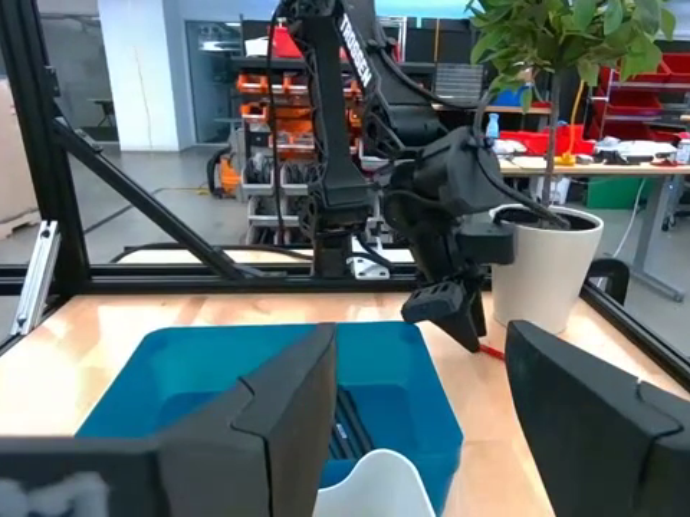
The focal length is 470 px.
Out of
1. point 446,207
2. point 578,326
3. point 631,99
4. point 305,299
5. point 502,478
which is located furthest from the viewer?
point 631,99

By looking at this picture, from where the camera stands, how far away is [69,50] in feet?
16.17

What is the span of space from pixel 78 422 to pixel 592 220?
1.882 feet

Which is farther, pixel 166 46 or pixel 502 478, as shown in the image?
pixel 166 46

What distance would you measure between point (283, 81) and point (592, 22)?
6.560ft

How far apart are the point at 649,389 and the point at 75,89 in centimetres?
605.0

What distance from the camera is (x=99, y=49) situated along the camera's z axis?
195.91 inches

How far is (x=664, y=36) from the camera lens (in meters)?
0.45

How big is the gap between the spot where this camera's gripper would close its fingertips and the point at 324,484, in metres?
0.21

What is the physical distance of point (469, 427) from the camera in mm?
402

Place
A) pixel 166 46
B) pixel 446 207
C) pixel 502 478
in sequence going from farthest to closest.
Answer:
1. pixel 166 46
2. pixel 446 207
3. pixel 502 478

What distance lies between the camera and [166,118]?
5.26 m

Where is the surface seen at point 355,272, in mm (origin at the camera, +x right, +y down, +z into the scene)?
(17, 20, 685)

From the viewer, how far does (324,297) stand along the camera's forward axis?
2.155 feet

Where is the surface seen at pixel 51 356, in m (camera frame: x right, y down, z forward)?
(-0.315, 0.106, 0.516)

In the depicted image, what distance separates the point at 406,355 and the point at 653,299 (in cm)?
276.1

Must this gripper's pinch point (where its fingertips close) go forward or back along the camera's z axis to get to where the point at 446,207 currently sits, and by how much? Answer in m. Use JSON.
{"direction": "forward", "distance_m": 0.304}

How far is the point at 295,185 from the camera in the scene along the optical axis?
7.562 ft

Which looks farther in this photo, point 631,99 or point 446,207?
point 631,99

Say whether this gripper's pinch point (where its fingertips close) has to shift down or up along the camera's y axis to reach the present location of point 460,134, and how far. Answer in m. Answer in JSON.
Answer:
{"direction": "up", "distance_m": 0.129}

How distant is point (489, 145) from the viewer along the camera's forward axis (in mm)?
417

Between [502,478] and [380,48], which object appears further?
[380,48]

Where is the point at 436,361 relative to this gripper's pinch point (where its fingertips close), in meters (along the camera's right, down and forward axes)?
(0.082, 0.093, 0.394)

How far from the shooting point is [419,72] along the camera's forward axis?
7.279 feet

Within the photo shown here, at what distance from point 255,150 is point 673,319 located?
2.36m

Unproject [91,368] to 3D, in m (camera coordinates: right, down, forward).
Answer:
(-0.263, 0.114, 0.498)

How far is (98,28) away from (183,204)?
2.41m
